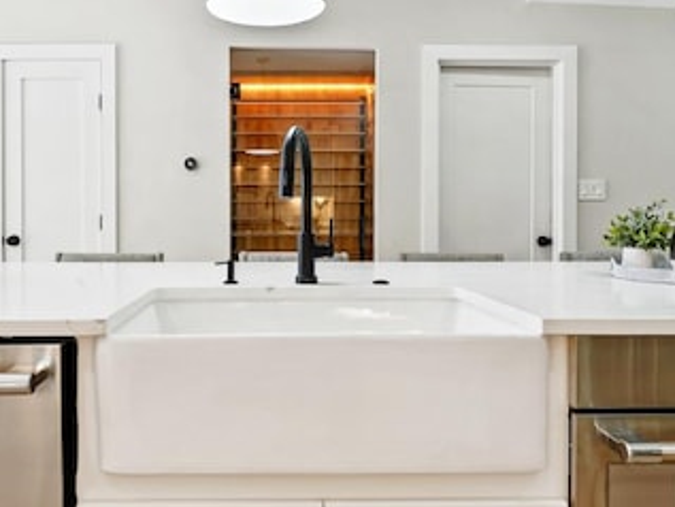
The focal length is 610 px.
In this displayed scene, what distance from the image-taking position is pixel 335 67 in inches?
192

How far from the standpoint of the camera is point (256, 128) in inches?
233

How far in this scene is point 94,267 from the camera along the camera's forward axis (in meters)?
1.80

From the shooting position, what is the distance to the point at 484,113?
412 centimetres

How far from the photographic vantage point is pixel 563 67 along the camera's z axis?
404 centimetres

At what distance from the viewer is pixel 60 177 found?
3.73 meters

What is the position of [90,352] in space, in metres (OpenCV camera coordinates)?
(-0.40, 0.16, 0.97)

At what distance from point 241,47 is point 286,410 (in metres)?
3.29

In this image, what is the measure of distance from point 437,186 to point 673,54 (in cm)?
173

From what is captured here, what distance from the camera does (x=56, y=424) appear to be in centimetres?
94

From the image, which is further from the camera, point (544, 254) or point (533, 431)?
point (544, 254)

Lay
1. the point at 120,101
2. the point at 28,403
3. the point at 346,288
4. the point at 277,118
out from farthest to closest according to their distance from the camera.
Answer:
the point at 277,118, the point at 120,101, the point at 346,288, the point at 28,403

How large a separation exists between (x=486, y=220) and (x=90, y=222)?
8.44 ft

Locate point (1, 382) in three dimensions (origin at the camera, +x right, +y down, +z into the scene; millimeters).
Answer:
(-505, 192, 880)

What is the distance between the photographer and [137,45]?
12.2 feet

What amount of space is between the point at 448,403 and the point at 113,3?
3.59 m

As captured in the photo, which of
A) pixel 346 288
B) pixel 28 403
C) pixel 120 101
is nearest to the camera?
pixel 28 403

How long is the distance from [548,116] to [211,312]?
341 cm

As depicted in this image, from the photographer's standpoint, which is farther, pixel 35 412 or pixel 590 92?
pixel 590 92

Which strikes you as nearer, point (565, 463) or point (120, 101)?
point (565, 463)

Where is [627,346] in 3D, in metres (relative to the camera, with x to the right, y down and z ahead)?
(0.46, 0.15, 1.06)

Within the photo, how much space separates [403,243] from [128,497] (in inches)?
124

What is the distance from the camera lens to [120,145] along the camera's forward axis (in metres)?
3.74
